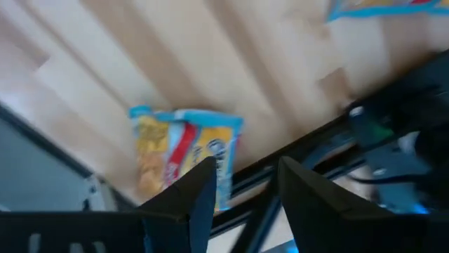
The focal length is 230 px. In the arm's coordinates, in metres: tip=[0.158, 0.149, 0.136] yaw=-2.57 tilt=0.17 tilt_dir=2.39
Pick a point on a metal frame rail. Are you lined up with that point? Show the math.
Metal frame rail: at (330, 133)
Where the gripper would land: (231, 75)
Error right in the image ≈ 0.114 m
Error up in the image ≈ -0.065 m
Image right, in the arm's axes = (cos(yaw), sin(yaw)) = (cos(-2.57), sin(-2.57)) = (-0.841, -0.541)
Image up, in the arm's axes = (-sin(yaw), cos(yaw)) = (0.541, -0.841)
Move = error right × image right + error up × image up = 0.114 × (-0.841, -0.541) + (-0.065) × (0.541, -0.841) = (-0.131, -0.007) m
Goal = tip + move = (0.158, 0.149) + (-0.131, -0.007) = (0.027, 0.142) m
Distance to move = √((-0.131)² + (-0.007)²) = 0.131 m
Lined up (within 0.02 m)? 0.131 ≥ 0.02, so no
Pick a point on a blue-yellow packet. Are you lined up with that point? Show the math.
Blue-yellow packet: at (184, 150)
Where the gripper would land: (231, 75)
Error right in the image ≈ -0.052 m
Error up in the image ≈ -0.070 m
Image right, in the arm's axes = (cos(yaw), sin(yaw)) = (cos(-2.57), sin(-2.57)) = (-0.841, -0.541)
Image up, in the arm's axes = (-sin(yaw), cos(yaw)) = (0.541, -0.841)
Move = error right × image right + error up × image up = -0.052 × (-0.841, -0.541) + (-0.070) × (0.541, -0.841) = (0.006, 0.087) m
Goal = tip + move = (0.158, 0.149) + (0.006, 0.087) = (0.164, 0.236) m
Distance to move = √(0.006² + 0.087²) = 0.087 m
Lined up (within 0.02 m)? 0.087 ≥ 0.02, so no
